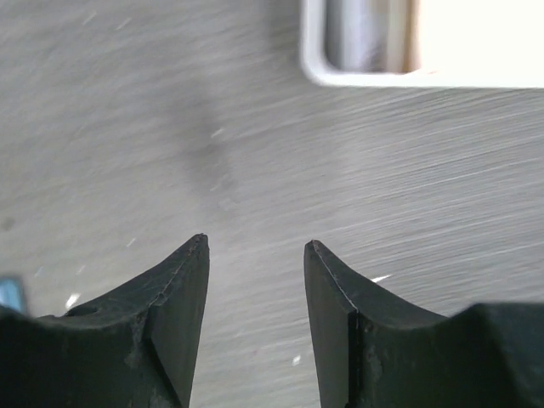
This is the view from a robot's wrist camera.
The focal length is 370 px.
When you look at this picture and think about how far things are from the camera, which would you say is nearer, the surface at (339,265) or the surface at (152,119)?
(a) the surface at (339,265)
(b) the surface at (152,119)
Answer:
a
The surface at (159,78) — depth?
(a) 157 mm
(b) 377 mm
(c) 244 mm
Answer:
c
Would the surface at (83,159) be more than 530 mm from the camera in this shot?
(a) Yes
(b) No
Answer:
b
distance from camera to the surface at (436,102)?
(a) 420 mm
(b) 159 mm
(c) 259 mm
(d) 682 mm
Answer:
c
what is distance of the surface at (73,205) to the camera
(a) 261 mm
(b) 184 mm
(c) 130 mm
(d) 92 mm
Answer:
a
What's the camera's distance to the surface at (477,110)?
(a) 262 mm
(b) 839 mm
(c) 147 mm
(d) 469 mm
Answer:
a
